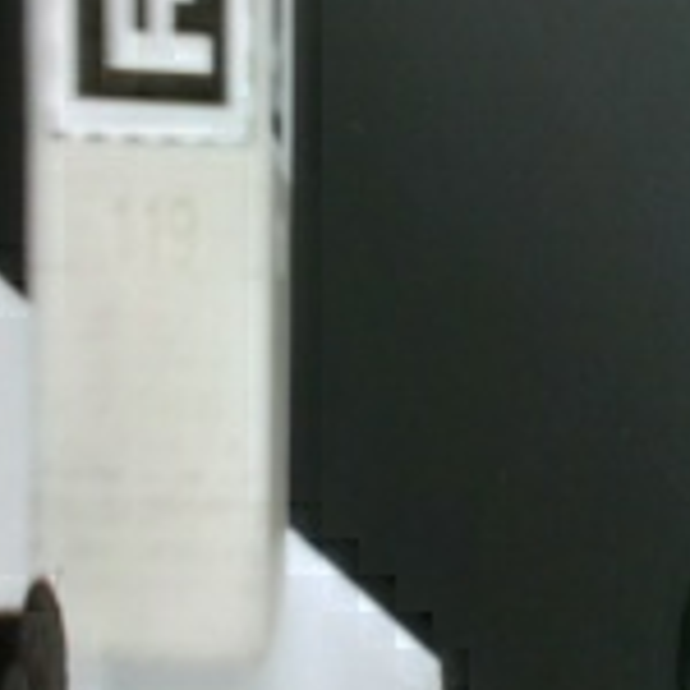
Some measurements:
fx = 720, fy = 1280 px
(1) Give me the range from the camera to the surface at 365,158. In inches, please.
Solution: Roughly 4.8 in
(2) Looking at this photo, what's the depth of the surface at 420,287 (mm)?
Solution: Roughly 122 mm
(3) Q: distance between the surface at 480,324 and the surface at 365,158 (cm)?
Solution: Roughly 2.5 cm
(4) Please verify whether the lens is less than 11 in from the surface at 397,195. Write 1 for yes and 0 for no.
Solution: 1
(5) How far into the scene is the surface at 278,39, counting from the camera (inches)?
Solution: Roughly 3.9 in
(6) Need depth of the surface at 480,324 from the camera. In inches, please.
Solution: Roughly 4.8 in
